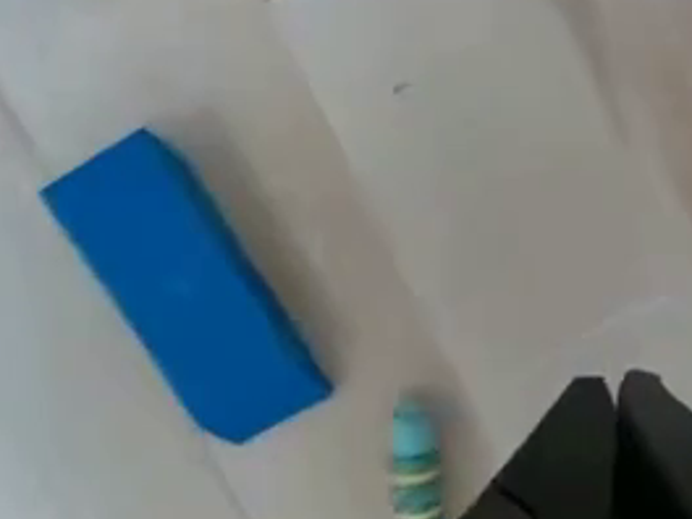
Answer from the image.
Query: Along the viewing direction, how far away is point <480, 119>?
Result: around 12.6 cm
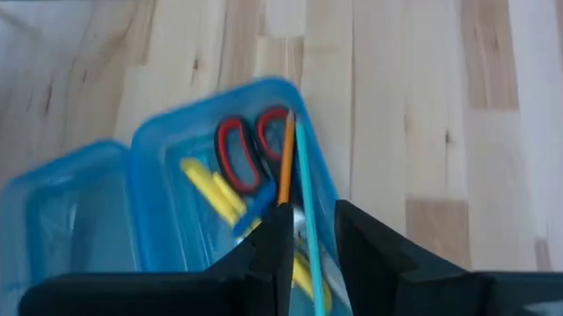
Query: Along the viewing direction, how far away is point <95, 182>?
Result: around 27.4 cm
